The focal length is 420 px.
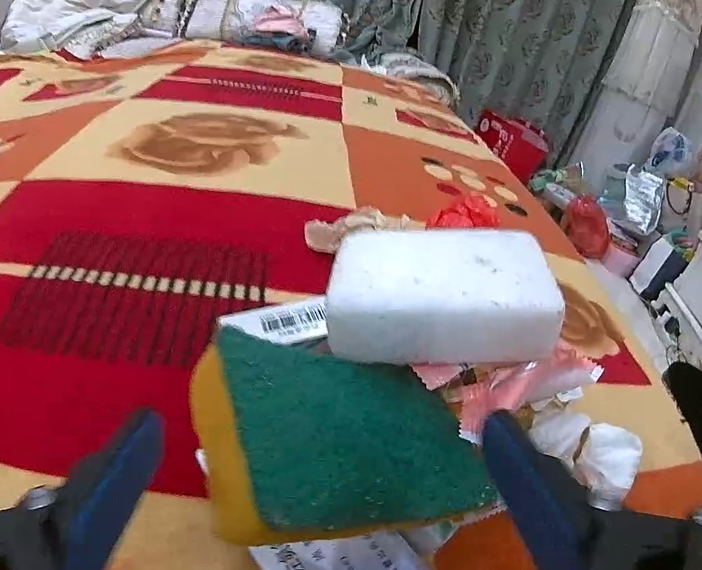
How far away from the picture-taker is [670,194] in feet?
5.465

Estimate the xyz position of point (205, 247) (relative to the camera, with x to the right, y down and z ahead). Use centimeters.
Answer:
(-10.0, -2.7, 27.6)

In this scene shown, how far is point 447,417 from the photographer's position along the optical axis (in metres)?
0.147

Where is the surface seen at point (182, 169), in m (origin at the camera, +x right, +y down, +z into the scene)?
(-0.154, -0.108, 0.353)

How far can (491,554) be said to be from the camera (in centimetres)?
16.1

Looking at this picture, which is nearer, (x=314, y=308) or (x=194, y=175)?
(x=314, y=308)

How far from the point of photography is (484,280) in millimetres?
148

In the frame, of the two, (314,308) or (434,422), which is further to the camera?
(314,308)

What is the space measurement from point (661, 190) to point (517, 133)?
0.855 meters

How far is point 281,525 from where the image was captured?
3.26 inches

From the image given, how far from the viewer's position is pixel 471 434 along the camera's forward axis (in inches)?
5.52

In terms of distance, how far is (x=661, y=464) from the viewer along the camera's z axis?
233 millimetres

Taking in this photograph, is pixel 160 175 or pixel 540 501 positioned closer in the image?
pixel 540 501

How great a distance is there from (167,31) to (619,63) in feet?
7.745

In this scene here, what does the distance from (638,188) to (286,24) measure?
6.052ft

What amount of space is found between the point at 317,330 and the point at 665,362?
1772 millimetres

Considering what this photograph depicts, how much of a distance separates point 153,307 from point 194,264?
0.048 metres

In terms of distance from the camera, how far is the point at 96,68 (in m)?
0.648

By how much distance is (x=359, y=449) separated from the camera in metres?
0.116

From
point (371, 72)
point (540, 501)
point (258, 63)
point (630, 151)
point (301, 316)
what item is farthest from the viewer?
point (630, 151)

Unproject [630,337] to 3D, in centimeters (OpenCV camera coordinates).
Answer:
(29.2, 5.0, 36.0)

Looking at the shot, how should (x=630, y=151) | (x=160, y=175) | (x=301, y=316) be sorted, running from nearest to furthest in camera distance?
(x=301, y=316), (x=160, y=175), (x=630, y=151)

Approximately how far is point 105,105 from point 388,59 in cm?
134.7
